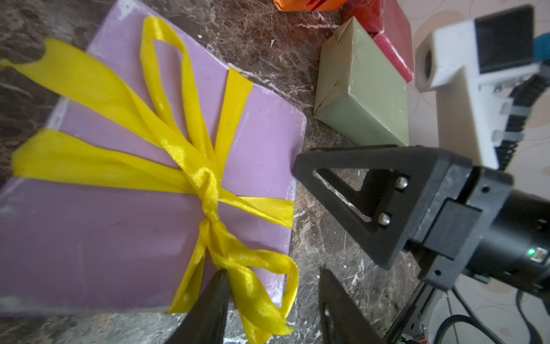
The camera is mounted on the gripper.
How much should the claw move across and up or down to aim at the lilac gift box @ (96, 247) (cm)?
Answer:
You'd go 6.7 cm left and 3.1 cm up.
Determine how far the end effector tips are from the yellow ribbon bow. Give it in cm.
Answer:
10.0 cm in a straight line.
